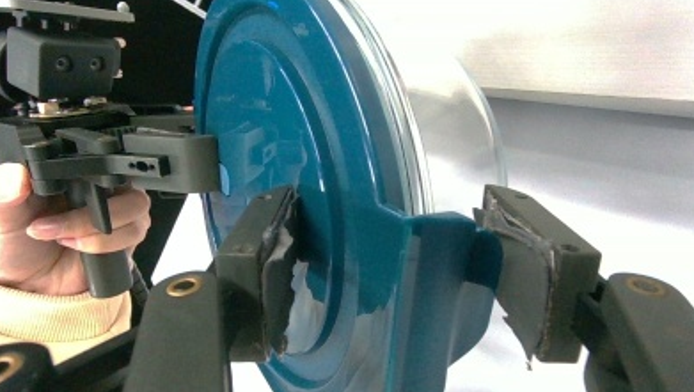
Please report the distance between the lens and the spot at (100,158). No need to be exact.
6 inches
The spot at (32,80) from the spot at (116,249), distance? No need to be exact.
4 inches
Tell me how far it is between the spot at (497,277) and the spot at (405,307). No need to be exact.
1 inch
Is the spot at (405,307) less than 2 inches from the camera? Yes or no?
no
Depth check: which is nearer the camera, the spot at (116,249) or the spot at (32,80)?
the spot at (32,80)
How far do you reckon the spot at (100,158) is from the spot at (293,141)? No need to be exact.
4 inches
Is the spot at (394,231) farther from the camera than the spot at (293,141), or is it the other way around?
the spot at (293,141)
